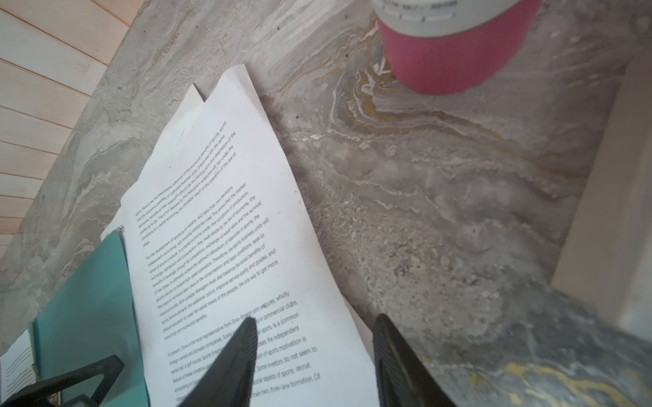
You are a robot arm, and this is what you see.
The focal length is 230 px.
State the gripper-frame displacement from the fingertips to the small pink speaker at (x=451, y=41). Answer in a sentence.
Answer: To bring the fingertips to the small pink speaker at (x=451, y=41), the gripper must move 5.2 centimetres to the right, 9.8 centimetres up and 3.3 centimetres forward.
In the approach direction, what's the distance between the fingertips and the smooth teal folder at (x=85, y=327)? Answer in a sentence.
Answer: Moving straight along its axis, the tool tip reaches the level of the smooth teal folder at (x=85, y=327) after 12.2 centimetres.
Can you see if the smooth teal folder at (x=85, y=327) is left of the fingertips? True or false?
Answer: true
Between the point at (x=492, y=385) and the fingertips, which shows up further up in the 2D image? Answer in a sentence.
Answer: The fingertips are further up in the 2D image.
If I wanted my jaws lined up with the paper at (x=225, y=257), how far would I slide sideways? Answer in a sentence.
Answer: The left/right gap between the gripper fingers and the paper at (x=225, y=257) measures 6.3 centimetres to the left.
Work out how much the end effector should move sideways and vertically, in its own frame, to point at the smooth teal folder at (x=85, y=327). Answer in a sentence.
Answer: To line the gripper up with the smooth teal folder at (x=85, y=327) in its own frame, it should move 27.0 centimetres to the left and 16.6 centimetres down.
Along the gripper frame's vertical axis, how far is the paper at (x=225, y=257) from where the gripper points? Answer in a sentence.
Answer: For the arm to point straight at the paper at (x=225, y=257), its up/down shift in gripper coordinates is 2.9 centimetres down.
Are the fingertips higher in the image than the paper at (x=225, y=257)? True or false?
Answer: False.
